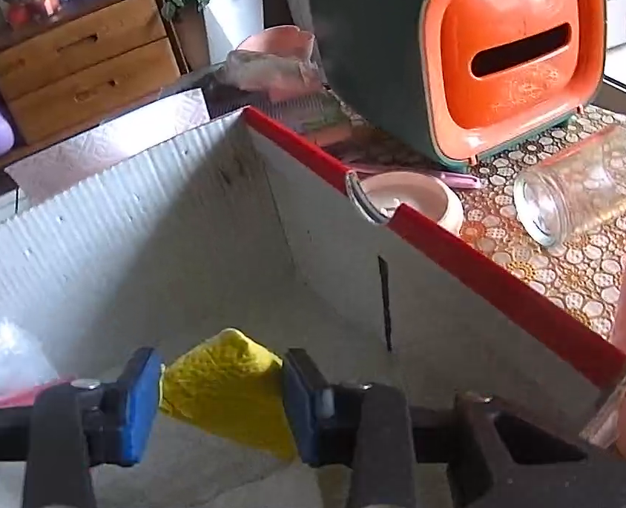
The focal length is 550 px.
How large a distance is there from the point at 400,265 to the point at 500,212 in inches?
6.62

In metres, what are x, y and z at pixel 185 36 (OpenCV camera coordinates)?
(-0.343, -0.610, 1.433)

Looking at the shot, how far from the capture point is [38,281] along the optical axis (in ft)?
0.767

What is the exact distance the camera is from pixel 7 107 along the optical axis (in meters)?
1.314

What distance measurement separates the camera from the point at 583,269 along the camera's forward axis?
0.904ft

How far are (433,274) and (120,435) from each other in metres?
0.107

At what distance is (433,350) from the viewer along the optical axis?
0.193 meters

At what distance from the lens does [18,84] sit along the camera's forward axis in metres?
1.284

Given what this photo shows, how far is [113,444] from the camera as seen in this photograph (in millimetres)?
93

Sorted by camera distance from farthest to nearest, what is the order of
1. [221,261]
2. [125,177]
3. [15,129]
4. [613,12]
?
1. [613,12]
2. [15,129]
3. [221,261]
4. [125,177]

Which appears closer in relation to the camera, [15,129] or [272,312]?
[272,312]

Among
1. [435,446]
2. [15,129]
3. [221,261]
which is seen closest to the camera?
[435,446]

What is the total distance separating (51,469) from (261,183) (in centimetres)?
21.4

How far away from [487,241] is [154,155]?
0.624ft

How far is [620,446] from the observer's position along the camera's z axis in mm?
191

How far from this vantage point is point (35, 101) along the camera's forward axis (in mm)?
1331

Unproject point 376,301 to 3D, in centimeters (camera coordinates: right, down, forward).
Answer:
(2.6, 1.9, 22.1)

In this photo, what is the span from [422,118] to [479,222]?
7.1 centimetres

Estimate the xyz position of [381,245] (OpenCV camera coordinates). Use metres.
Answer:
(0.024, -0.003, 0.192)

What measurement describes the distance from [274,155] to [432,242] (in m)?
0.101

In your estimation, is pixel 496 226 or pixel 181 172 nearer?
pixel 181 172

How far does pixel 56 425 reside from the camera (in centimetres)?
7.8
